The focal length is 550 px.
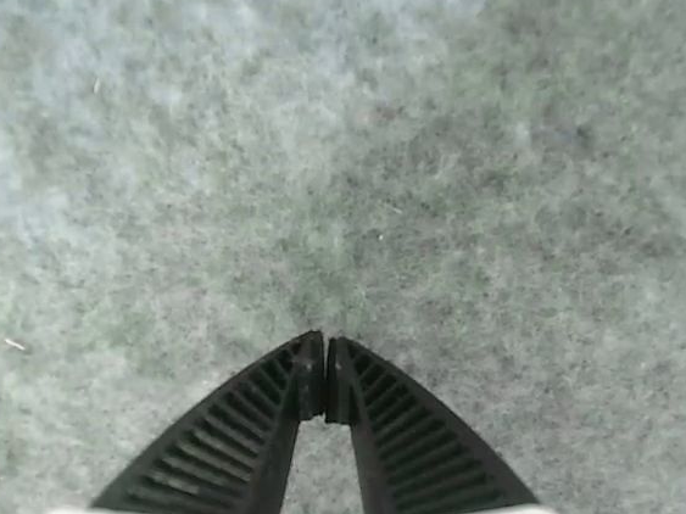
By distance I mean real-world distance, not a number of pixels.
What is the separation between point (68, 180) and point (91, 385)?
0.048 m

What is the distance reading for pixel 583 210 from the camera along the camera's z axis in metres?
0.119

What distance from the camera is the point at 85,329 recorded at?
128 millimetres

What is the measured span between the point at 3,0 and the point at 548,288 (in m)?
0.128

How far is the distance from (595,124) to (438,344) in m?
0.059

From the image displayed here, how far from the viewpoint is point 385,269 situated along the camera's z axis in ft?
0.404

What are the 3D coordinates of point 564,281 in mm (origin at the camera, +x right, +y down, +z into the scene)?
(51, 6, 123)

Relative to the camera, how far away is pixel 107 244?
12.3cm

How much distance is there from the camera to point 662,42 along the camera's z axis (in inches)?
4.33

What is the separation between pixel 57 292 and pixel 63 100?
0.042m

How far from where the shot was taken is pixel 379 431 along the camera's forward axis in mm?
96

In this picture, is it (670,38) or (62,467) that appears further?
(62,467)

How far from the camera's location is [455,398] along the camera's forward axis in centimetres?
13.1

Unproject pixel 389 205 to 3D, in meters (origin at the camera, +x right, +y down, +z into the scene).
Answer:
(0.010, -0.011, 0.119)

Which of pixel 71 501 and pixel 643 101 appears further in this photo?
pixel 71 501

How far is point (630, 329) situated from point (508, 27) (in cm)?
7.3

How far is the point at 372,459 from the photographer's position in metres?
0.090

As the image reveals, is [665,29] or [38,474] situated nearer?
[665,29]

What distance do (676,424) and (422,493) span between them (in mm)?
87

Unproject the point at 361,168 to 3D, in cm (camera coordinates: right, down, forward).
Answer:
(0.4, -1.9, 11.7)

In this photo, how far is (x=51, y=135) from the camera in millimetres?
117
